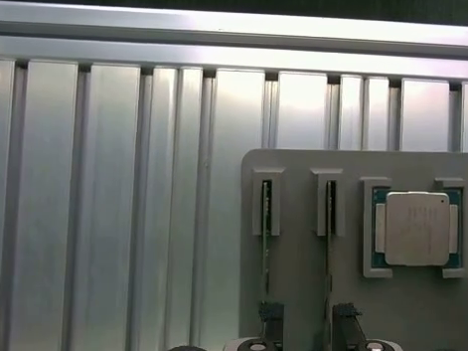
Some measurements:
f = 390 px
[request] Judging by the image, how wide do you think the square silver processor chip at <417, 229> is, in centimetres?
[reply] 3.8 cm
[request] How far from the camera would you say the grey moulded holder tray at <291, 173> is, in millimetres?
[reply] 242 mm
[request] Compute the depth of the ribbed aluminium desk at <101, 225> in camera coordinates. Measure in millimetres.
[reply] 243 mm
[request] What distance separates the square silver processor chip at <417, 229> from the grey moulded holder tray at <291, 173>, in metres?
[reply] 0.082 m
